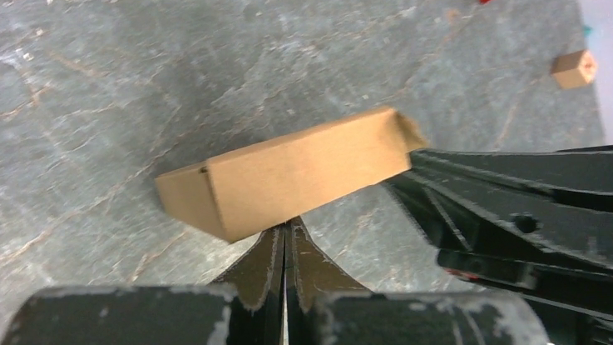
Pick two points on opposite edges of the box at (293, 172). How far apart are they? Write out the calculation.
True size ~ 2.8 cm
Opposite edges: (281, 136), (306, 210)
Apparent size = sqrt((306 - 281)**2 + (210 - 136)**2) = 78 px
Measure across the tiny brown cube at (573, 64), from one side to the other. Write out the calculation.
True size ~ 4.1 cm
Opposite edges: (570, 53), (579, 86)
Apparent size = sqrt((579 - 570)**2 + (86 - 53)**2) = 34 px
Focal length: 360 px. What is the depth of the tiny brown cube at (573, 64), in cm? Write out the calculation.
Distance = focal length * true size / apparent size = 360 * 4.1 / 34 = 43.4 cm
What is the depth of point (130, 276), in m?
0.220
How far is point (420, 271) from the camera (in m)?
0.332
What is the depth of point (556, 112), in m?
0.442
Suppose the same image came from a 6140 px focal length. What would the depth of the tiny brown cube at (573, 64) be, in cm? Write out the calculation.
Distance = focal length * true size / apparent size = 6140 * 4.1 / 34 = 740.4 cm
